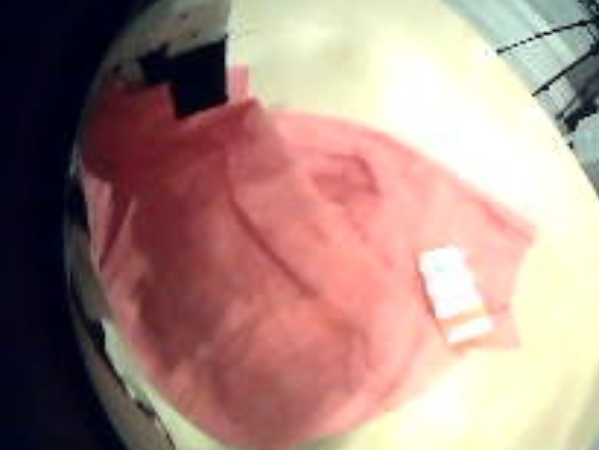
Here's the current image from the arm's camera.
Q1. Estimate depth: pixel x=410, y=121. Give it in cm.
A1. ~18.7 centimetres

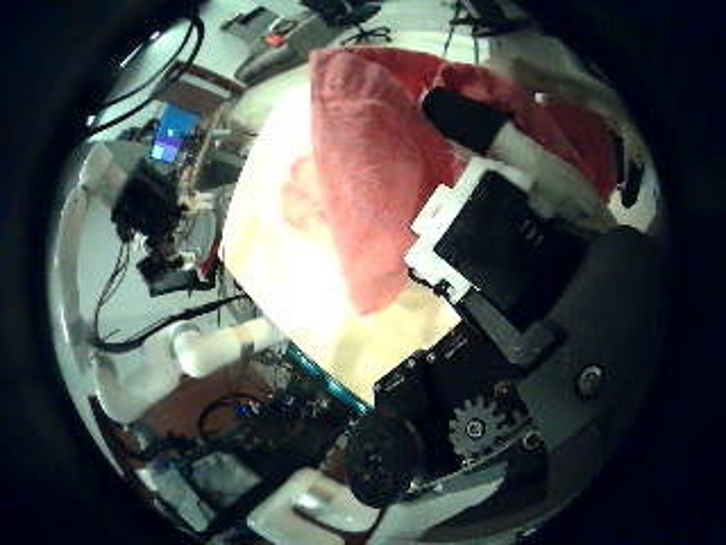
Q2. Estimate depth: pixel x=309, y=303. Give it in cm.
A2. ~40.1 centimetres

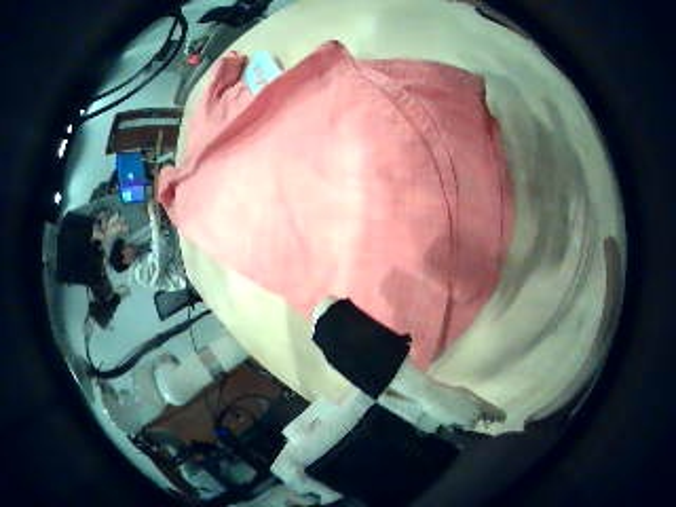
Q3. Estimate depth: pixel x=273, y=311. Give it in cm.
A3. ~19.4 centimetres

